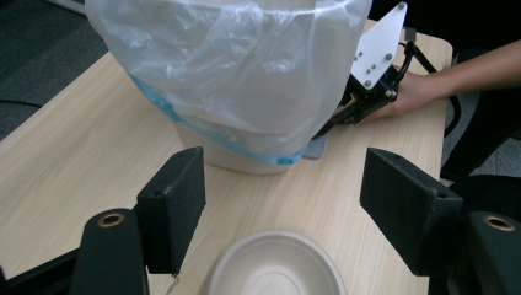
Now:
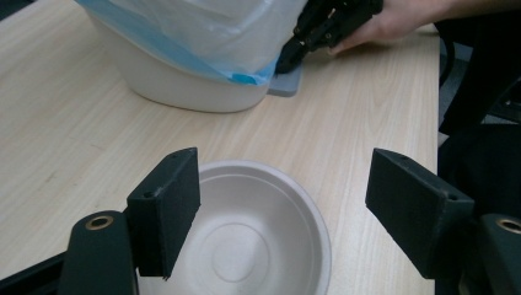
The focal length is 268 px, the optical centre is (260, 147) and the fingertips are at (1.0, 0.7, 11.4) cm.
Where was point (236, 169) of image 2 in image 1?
[272, 237]
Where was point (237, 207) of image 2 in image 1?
[275, 260]
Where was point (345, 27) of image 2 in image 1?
[365, 113]
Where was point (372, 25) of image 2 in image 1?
[388, 107]
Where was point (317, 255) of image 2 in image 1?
out of view
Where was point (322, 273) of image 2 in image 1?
out of view
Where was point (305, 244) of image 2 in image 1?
out of view
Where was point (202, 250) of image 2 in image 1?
[250, 292]
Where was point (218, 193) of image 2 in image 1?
[261, 252]
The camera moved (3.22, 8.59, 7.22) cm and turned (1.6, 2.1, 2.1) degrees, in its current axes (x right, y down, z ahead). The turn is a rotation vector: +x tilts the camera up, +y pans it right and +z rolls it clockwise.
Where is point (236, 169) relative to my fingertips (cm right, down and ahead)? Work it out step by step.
Same point in image 1: (272, 237)
Lens distortion: small
Corrected for the turn = (272, 237) rotated by (-1.6, -2.1, -2.1) degrees = (266, 245)
Shift in y = 245 - 169 = 76 px
Pixels from centre = 245 - 147 = 98 px
Depth = (focal length * move down - pixels from centre * move ahead) / shift = (268 * 8.59 - 98 * 7.22) / 76 = (2302.12 - 707.56) / 76 = 1594.56 / 76 = 21.0 cm
Right of the camera = (x - centre x) * depth / focal length = (236 - 260) * 21.0 / 268 = -1.9 cm
Down from the camera = (y - centre y) * depth / focal length = (169 - 147) * 21.0 / 268 = 1.7 cm
From the fingertips = (right, down, depth) - fingertips = (-1.9, 1.7, 21.0) - (1.0, 0.7, 11.4) = (-2.9, 1.0, 9.6) cm
Would closing now pinch that exact spot? no
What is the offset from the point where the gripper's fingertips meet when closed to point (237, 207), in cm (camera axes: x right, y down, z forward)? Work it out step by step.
Same point in image 1: (275, 260)
Lens distortion: small
Corrected for the turn = (275, 260) rotated by (-1.6, -2.1, -2.1) degrees = (270, 268)
Shift in y = 268 - 207 = 61 px
Pixels from centre = 268 - 147 = 121 px
Depth = (focal length * move down - pixels from centre * move ahead) / shift = (268 * 8.59 - 121 * 7.22) / 61 = (2302.12 - 873.62) / 61 = 1428.5 / 61 = 23.4 cm
Right of the camera = (x - centre x) * depth / focal length = (237 - 260) * 23.4 / 268 = -2.0 cm
Down from the camera = (y - centre y) * depth / focal length = (207 - 147) * 23.4 / 268 = 5.2 cm
From the fingertips = (right, down, depth) - fingertips = (-2.0, 5.2, 23.4) - (1.0, 0.7, 11.4) = (-3.0, 4.5, 12.0) cm
Would closing now pinch that exact spot? no
